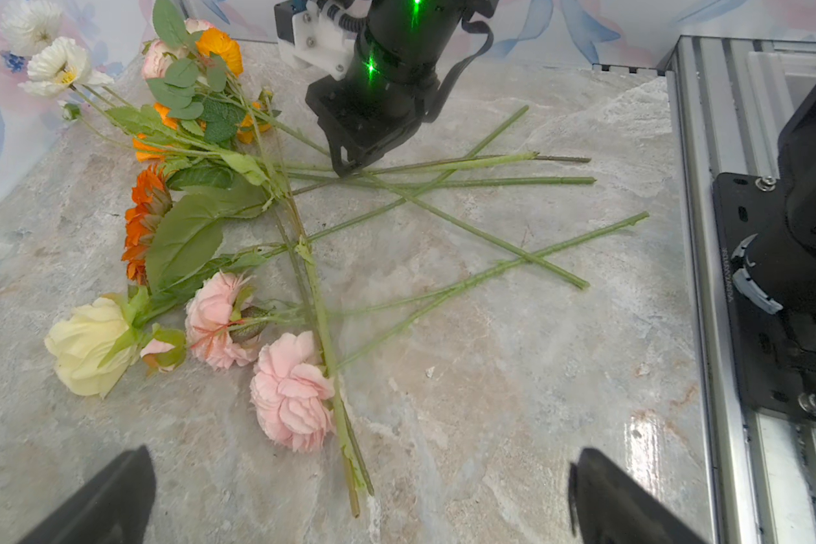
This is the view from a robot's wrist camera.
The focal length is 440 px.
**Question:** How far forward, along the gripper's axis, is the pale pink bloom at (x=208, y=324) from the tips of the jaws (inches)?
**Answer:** 7.9 in

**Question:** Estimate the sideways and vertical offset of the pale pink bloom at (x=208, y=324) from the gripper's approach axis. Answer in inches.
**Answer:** left 4.3 in, down 4.9 in

